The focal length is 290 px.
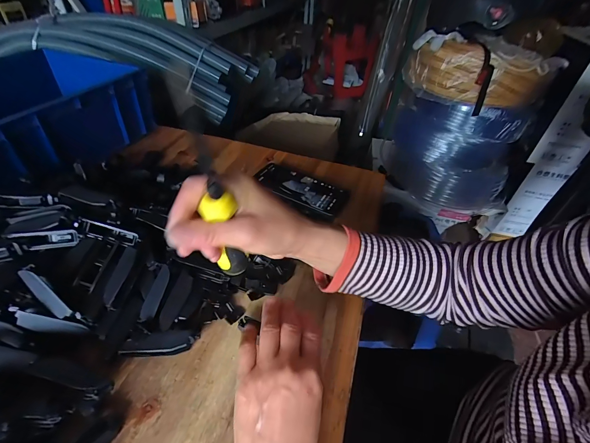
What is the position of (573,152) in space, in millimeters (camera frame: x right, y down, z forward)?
(767, -189, 807)

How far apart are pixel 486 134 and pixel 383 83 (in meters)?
0.475

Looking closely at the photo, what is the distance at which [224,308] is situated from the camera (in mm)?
339

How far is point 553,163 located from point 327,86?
1897 mm

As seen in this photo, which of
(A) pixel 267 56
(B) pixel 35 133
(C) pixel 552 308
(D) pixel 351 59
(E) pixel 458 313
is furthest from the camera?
(D) pixel 351 59

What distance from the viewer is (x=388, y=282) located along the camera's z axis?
306 millimetres

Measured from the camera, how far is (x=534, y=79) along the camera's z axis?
28.38 inches

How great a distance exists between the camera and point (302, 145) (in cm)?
115.2

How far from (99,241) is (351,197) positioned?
0.371 m

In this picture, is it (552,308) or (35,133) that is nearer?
(552,308)

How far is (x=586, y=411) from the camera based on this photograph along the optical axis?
0.579 ft

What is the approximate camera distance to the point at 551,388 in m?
0.197

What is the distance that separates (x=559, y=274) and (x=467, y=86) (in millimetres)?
670

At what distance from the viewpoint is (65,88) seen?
0.670m

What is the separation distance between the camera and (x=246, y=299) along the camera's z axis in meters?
0.355

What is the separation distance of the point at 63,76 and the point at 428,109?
0.917m

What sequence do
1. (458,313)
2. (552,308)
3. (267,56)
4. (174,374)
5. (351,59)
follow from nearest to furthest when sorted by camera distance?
(552,308) < (174,374) < (458,313) < (267,56) < (351,59)

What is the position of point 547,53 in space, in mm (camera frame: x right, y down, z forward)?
(626, -414, 726)

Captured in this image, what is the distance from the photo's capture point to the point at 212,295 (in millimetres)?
347

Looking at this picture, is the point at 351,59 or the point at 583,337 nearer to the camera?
the point at 583,337

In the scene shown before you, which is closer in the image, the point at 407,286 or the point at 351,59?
the point at 407,286

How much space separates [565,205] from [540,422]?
67.8 cm

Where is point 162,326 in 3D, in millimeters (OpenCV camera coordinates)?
(-137, 109, 304)
